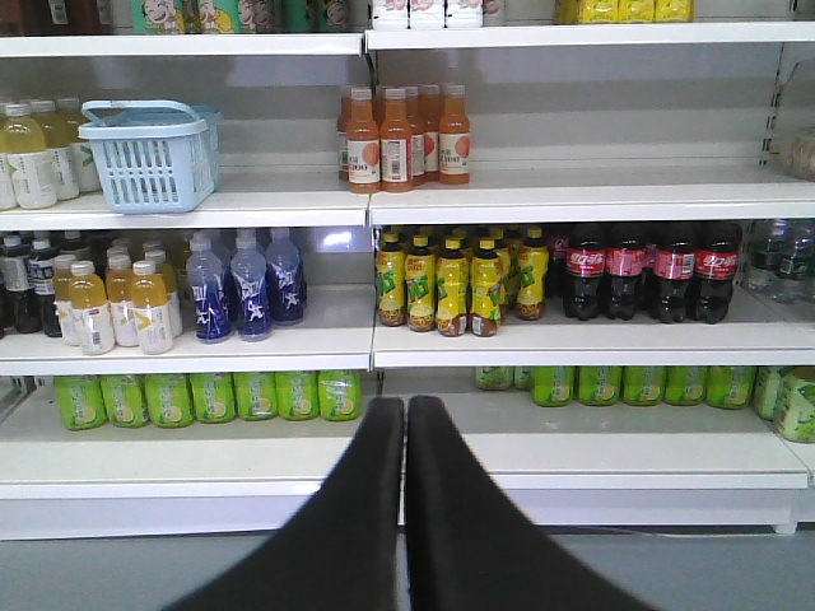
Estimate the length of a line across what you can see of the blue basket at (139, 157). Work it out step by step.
Physical size ≈ 24.6 cm
Endpoints: (92, 157), (218, 157)
Apparent size = 218 − 92 = 126 px
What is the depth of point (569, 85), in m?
1.265
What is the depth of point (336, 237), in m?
1.549
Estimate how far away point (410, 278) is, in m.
1.159
